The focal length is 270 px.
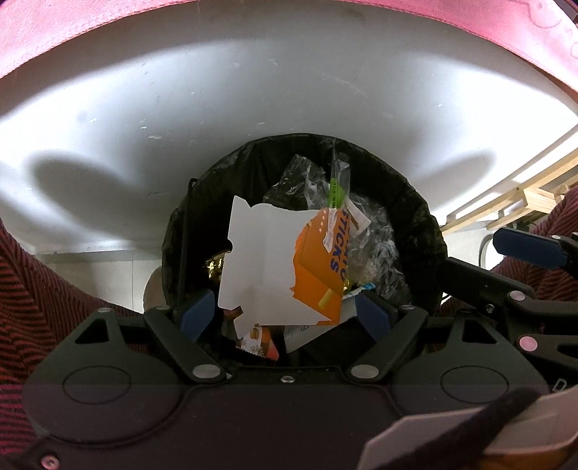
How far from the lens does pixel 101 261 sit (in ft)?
1.796

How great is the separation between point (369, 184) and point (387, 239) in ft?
0.239

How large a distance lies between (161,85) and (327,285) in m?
0.221

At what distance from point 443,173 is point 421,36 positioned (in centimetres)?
29.4

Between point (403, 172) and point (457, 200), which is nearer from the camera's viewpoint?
point (403, 172)

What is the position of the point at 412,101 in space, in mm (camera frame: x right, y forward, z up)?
(134, 244, 136)

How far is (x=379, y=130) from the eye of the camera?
0.953 feet

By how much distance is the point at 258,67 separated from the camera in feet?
0.643

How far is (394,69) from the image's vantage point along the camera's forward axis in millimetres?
204

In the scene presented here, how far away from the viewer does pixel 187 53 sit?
0.169 meters

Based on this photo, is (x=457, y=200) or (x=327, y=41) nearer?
(x=327, y=41)

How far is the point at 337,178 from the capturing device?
28.8 centimetres

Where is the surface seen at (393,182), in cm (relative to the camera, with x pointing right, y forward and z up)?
(12.7, 30.2, 5.6)

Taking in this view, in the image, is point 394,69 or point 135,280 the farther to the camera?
point 135,280

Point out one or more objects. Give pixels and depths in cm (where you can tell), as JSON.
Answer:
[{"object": "clear plastic wrappers", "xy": [311, 181]}, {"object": "black-lined bin", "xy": [423, 217], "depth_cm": 28.7}]

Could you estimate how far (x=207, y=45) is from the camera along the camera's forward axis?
0.165 m

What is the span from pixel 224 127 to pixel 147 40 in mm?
127

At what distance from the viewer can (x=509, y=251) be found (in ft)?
0.451
